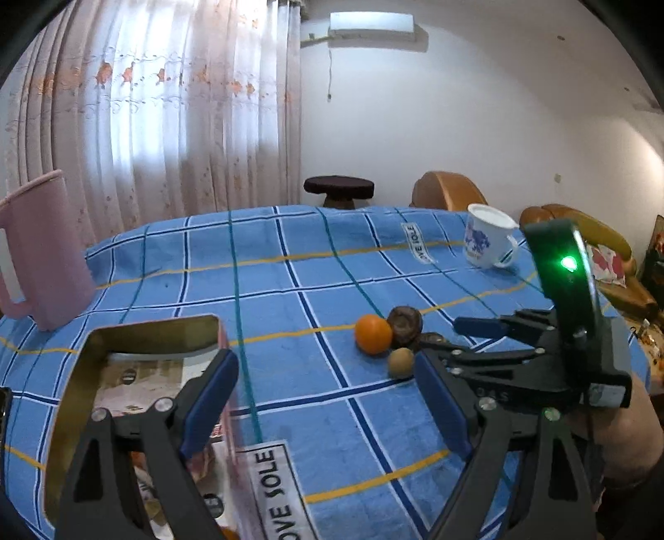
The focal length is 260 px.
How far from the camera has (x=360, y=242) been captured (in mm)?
414

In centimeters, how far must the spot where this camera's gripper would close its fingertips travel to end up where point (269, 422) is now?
9.0

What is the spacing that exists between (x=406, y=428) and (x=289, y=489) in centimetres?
9.8

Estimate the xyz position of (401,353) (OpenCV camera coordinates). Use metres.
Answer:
(0.066, 0.060, 0.208)

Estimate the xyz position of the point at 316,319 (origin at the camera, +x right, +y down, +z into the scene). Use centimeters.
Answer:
(-0.9, 3.8, 27.4)

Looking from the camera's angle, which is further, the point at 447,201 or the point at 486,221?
the point at 447,201

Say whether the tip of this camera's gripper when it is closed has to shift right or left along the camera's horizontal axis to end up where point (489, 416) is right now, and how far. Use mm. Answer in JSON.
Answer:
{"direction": "right", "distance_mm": 53}

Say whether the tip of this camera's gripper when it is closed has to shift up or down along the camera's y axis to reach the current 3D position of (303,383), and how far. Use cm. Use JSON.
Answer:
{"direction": "down", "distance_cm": 4.9}

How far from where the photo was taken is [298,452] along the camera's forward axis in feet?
0.490

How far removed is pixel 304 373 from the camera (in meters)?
0.212

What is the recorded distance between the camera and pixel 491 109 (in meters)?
1.642

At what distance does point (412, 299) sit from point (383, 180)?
92.01 inches

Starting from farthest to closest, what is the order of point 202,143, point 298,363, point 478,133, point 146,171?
point 478,133, point 202,143, point 146,171, point 298,363

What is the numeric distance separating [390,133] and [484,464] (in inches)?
102.41

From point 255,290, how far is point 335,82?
2548mm

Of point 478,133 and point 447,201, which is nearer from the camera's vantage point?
point 447,201

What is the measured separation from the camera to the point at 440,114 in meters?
1.844

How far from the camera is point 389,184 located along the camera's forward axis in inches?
92.34

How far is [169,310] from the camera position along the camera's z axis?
0.897 feet

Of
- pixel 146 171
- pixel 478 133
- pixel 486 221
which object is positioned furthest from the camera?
pixel 478 133

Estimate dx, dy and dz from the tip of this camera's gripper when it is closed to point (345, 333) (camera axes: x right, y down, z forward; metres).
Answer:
(0.021, 0.016, 0.126)

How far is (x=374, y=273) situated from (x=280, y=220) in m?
0.173

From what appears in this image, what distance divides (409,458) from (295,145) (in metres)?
2.525

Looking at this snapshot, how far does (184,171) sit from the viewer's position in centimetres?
111.8

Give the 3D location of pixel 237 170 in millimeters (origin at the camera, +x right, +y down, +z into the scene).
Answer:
(-590, -772, 1525)

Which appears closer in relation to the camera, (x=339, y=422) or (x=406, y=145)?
(x=339, y=422)

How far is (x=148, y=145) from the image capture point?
83.1 centimetres
